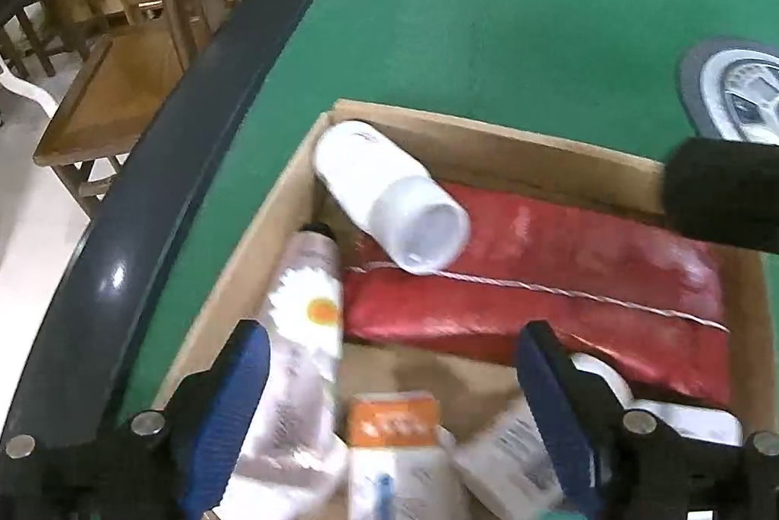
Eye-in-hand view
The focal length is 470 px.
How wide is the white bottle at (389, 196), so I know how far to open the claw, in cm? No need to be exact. around 3cm
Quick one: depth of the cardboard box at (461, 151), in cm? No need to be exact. around 21cm
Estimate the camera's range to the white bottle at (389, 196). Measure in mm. around 163mm
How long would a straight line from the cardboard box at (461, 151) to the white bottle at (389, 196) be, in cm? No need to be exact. around 6cm
